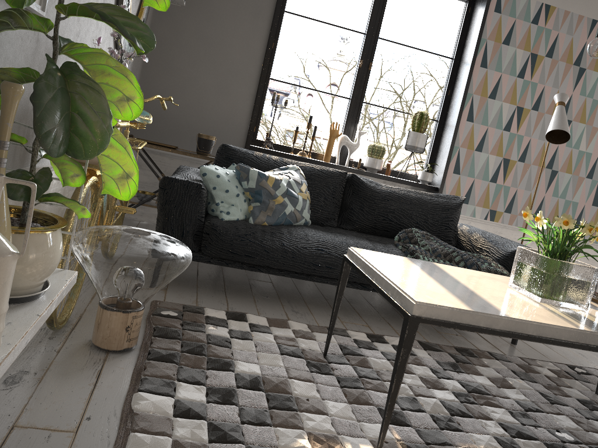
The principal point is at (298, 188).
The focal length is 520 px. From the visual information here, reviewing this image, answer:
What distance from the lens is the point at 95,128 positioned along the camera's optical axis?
3.68 feet

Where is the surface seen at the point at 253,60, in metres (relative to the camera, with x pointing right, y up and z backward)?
(-0.38, 1.06, -4.25)

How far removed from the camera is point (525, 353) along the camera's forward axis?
3.00m

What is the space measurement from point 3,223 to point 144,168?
3.31 metres

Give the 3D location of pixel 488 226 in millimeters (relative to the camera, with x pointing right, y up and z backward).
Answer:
(1771, -355, -4829)

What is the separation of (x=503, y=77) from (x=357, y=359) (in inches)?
133

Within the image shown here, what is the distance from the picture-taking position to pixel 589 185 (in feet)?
16.3

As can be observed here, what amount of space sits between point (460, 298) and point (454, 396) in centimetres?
67

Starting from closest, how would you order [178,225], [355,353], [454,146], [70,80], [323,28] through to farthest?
[70,80], [355,353], [178,225], [454,146], [323,28]

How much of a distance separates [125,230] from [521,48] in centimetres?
401

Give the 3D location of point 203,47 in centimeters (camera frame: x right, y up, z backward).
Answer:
(-77, 114, -417)

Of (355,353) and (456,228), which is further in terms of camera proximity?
(456,228)

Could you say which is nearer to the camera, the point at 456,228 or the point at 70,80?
the point at 70,80

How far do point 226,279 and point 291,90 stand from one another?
1297 inches

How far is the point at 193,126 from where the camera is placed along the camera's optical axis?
166 inches

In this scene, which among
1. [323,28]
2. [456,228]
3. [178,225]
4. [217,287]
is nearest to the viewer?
[178,225]

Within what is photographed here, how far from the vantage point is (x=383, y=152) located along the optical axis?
4630 mm

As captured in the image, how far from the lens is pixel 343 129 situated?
468 centimetres

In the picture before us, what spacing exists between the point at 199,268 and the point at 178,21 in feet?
6.72

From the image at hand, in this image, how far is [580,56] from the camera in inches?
189

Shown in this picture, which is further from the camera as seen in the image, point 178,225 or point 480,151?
point 480,151

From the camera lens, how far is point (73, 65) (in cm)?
118

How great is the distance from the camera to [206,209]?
291 centimetres
